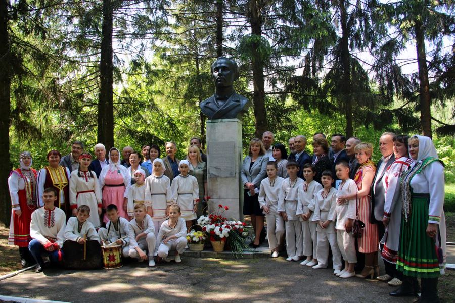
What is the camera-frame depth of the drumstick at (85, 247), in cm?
526.2
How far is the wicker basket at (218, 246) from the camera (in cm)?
594.9
